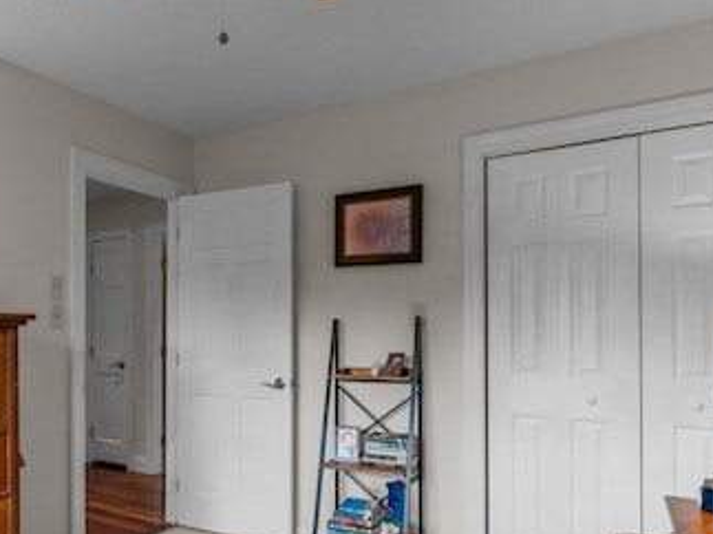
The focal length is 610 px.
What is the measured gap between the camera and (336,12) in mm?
2508

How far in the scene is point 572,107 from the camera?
9.84 feet

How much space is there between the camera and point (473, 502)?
9.66 ft

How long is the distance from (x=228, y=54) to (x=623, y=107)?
5.54 ft

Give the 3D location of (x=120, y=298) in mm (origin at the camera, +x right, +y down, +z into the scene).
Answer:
(-2073, 276, 5075)

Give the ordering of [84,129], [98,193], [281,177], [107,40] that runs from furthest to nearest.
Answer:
1. [98,193]
2. [281,177]
3. [84,129]
4. [107,40]

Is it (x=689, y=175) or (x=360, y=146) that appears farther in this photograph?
(x=360, y=146)

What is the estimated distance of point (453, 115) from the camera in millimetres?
3203

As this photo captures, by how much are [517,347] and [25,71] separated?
102 inches

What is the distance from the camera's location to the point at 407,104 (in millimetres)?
3308

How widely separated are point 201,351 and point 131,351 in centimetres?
183

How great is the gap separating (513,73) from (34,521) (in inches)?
119

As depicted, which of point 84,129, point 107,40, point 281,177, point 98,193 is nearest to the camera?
point 107,40

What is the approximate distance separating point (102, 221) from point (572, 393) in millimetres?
4076

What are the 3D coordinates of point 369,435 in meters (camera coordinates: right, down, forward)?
(0.05, 0.87, 3.11)

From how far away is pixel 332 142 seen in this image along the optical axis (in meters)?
3.46

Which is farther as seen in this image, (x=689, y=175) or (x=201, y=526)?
(x=201, y=526)

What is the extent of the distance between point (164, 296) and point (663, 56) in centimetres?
356

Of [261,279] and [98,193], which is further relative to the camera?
[98,193]

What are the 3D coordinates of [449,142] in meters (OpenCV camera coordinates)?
(0.41, -0.58, 3.20)

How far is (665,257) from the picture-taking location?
9.14ft

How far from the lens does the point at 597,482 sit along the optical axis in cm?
279

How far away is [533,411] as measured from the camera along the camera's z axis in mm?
2923
